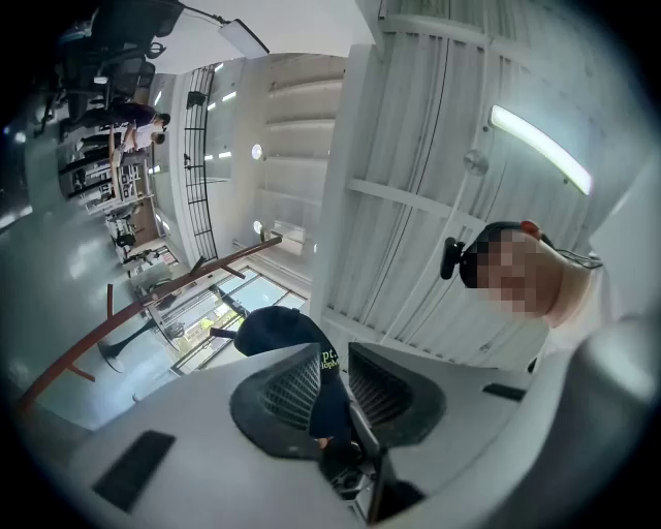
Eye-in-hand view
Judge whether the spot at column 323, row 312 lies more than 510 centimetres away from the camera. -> No.
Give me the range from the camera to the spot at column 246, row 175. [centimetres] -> About 570 centimetres.
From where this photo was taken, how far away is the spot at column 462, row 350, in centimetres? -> About 184 centimetres.
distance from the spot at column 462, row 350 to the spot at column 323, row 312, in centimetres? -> About 234 centimetres.
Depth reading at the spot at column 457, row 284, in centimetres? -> About 153 centimetres.
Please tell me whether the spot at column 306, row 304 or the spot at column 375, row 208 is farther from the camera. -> The spot at column 306, row 304.
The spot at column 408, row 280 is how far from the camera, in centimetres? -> About 181 centimetres.
